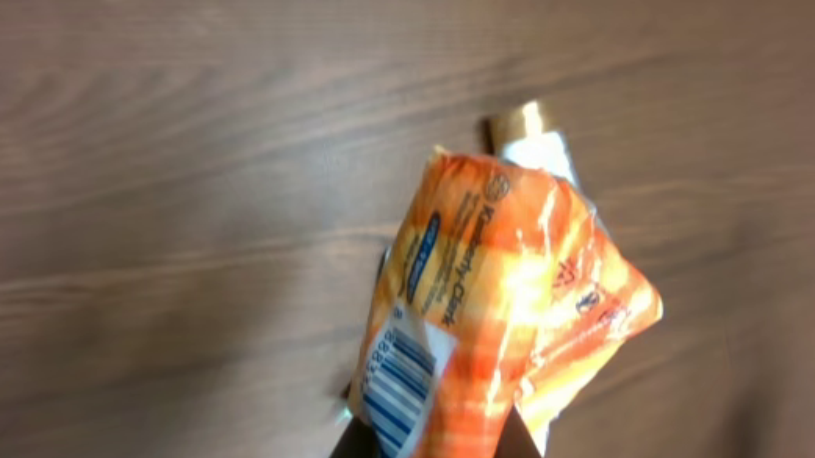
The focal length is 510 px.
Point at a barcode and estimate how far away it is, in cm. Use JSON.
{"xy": [399, 369], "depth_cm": 7.2}
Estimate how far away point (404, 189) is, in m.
0.388
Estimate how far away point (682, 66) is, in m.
0.472
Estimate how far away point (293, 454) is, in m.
0.371
